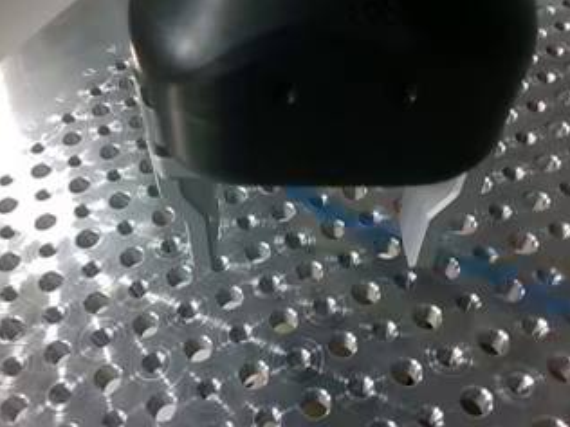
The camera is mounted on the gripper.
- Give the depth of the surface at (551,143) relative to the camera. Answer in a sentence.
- The range from the camera to the surface at (551,143) is 8.4in.
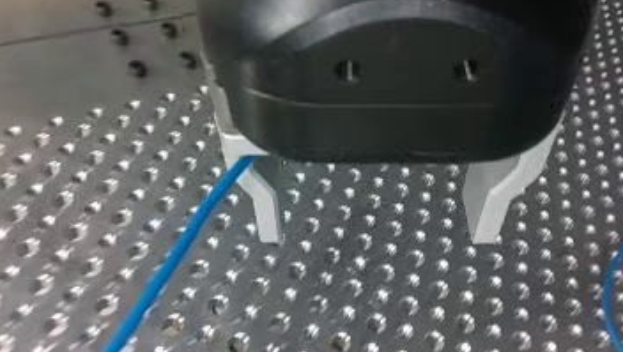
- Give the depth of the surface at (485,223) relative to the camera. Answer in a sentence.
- The range from the camera to the surface at (485,223) is 6.7in.
